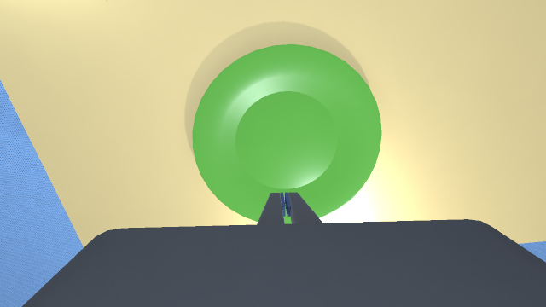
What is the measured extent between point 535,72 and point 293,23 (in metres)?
0.337

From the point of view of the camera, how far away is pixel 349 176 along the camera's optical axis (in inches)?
13.03

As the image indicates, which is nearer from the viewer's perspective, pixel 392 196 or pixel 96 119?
pixel 96 119

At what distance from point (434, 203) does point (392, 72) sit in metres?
0.235

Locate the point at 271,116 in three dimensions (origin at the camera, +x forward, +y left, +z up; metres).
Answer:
(0.307, 0.002, 0.052)

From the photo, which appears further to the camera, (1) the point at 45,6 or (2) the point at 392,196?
(2) the point at 392,196

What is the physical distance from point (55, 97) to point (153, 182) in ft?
0.543

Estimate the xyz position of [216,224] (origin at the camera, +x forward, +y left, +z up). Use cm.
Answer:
(37.3, 9.6, -12.0)

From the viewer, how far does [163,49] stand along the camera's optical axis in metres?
0.277

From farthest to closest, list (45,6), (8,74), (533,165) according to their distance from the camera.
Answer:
(533,165) > (8,74) > (45,6)

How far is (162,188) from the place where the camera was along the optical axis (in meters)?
0.346

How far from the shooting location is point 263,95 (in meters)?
0.296

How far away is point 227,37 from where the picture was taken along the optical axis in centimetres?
27.4

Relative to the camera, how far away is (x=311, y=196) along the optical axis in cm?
34.7

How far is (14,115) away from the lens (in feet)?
3.239

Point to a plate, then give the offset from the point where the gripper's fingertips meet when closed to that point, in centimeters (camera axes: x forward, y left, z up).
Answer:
(287, 130), offset (19.1, -1.4, 5.6)

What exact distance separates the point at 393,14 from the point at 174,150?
341 millimetres

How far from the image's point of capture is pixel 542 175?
14.05 inches
